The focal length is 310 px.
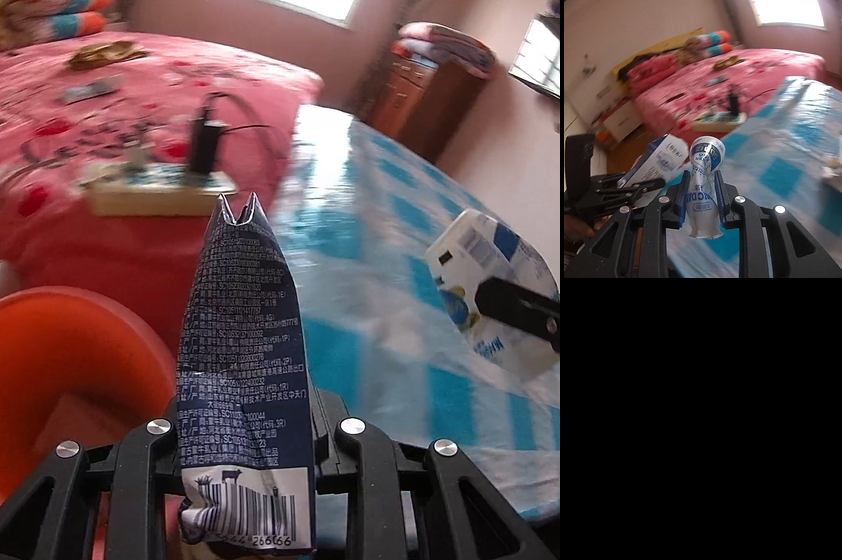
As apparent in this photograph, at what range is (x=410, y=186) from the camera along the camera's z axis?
38.7cm

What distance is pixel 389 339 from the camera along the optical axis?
185 mm

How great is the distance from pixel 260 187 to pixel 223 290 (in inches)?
14.59

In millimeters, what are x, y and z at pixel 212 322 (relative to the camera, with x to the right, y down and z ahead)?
(-18, 12, 83)

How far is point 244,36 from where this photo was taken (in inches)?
79.86

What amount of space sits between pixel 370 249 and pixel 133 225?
0.235m

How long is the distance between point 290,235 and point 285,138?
0.423m

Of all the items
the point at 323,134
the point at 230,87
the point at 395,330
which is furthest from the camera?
the point at 230,87

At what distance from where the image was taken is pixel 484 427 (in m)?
0.170

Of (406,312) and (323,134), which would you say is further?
(323,134)

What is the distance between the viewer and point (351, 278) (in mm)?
203

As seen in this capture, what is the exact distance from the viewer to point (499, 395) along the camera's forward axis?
0.651 feet

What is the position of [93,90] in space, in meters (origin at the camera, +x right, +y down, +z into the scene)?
(-0.427, -0.457, 0.530)

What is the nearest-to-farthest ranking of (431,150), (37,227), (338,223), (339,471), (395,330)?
(339,471)
(395,330)
(338,223)
(37,227)
(431,150)

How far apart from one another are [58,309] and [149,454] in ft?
0.664

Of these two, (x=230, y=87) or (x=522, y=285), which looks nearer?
(x=522, y=285)

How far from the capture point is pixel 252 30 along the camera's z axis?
1990 millimetres

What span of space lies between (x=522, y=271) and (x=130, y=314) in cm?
24.7

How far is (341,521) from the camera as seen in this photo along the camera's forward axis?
0.340ft

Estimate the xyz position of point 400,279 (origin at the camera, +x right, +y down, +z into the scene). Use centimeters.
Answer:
(9.5, -0.1, 23.2)

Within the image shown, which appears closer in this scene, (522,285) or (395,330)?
(522,285)

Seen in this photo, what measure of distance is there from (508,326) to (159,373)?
216 millimetres

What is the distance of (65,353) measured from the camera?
0.225 m
